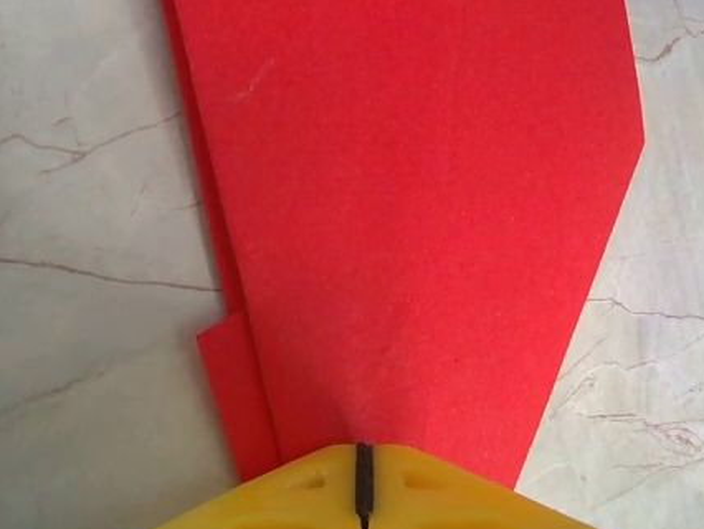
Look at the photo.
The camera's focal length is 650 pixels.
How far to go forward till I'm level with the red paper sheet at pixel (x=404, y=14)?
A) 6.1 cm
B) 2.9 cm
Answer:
B) 2.9 cm
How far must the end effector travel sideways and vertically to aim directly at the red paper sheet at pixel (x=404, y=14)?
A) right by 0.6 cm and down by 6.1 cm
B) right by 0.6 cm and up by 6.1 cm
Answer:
B) right by 0.6 cm and up by 6.1 cm
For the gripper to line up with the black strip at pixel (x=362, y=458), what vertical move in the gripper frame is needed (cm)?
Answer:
Up by 1.0 cm.
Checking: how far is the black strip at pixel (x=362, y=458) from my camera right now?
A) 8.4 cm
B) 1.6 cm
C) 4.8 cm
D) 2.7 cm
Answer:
A) 8.4 cm
